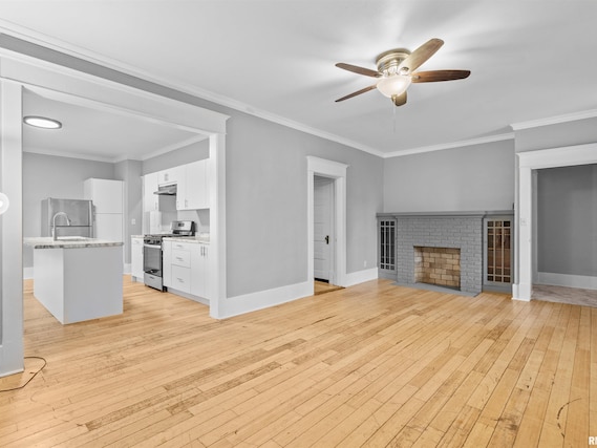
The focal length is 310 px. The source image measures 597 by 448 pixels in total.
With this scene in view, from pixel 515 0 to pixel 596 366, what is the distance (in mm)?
2868

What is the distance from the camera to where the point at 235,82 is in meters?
3.33

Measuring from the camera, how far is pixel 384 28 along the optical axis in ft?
8.03

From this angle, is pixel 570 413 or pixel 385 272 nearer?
pixel 570 413

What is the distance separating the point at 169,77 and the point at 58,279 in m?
2.64

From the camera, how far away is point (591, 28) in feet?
8.28

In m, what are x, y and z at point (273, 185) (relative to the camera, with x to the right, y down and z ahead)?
(-0.36, -0.55, 4.42)

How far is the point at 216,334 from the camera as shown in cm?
325

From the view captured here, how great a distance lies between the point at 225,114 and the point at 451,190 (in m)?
4.54

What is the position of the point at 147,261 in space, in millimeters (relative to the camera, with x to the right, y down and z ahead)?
(-2735, 682, 5531)

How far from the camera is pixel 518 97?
3864 mm

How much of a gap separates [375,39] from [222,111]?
196 cm

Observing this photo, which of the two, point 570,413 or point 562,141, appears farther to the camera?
point 562,141

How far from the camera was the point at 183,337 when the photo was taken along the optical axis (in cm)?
315

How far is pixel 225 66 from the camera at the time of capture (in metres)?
3.01

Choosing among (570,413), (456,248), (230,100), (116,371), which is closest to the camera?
(570,413)

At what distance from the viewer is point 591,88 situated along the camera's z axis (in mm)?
3647

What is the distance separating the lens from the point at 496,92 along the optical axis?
3723 millimetres

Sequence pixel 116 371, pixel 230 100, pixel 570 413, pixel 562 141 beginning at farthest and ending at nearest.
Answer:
pixel 562 141 > pixel 230 100 > pixel 116 371 > pixel 570 413

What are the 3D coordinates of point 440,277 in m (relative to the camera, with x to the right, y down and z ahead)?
(2.69, 1.02, 6.07)

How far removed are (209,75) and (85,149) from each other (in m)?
4.59

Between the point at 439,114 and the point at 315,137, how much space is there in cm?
182

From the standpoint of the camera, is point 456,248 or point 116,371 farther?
point 456,248
